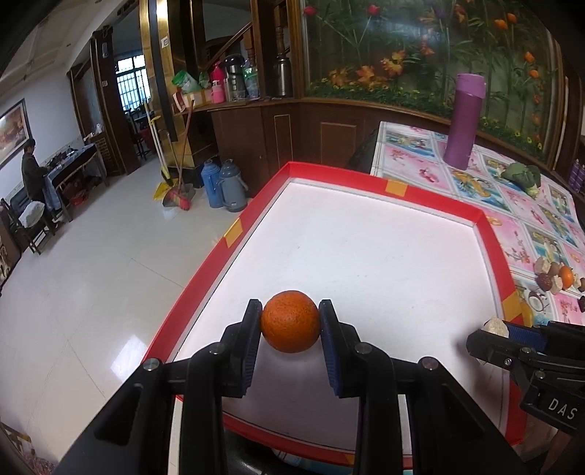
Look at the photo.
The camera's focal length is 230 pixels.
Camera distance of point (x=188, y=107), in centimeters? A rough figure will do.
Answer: 135 cm
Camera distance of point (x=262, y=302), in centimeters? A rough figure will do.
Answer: 16 cm
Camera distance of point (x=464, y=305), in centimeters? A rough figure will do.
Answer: 15 cm
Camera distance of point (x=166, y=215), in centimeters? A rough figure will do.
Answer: 167 cm
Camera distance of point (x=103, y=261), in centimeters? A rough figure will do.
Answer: 132 cm
